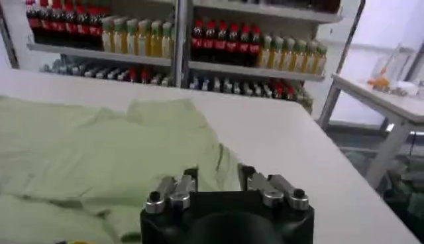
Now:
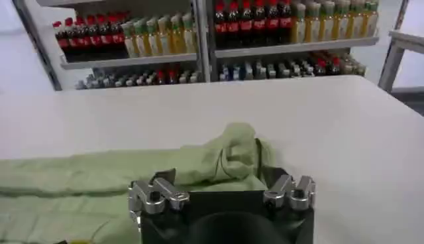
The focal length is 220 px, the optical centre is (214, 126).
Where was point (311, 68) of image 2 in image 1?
[270, 92]
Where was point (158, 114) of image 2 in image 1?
[132, 108]
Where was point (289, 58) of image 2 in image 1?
[253, 80]
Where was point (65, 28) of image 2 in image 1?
[39, 8]
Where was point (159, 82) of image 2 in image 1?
[131, 80]
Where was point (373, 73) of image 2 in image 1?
[318, 106]
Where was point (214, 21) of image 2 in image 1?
[191, 35]
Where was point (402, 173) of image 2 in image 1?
[305, 172]
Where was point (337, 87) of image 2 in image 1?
[280, 109]
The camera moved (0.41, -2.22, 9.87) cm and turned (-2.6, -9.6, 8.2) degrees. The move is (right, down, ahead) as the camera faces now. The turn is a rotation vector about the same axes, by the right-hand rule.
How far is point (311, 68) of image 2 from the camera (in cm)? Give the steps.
Match in image 1: (270, 92)
Lens distortion: small
Without the rotation = (270, 92) rotated by (2.6, 9.6, -8.2) degrees = (305, 68)
Shift in x = 305 − 311 = -6 px, too small to triangulate
Estimated depth ≈ 128.2 cm
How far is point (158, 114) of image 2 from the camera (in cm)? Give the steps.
Match in image 1: (132, 108)
Lens distortion: small
Without the rotation = (132, 108) rotated by (2.6, 9.6, -8.2) degrees = (169, 108)
Shift in x = 169 − 158 = 11 px
Pixels from centre = 169 − 214 = -45 px
Depth = (focal length × move right − pixels from centre × move ahead) ÷ shift = (220 × 0.41 − (-45) × 9.87) ÷ 11 = (90.2 − (-444.15)) ÷ 11 = 534.35 ÷ 11 = 48.6 cm
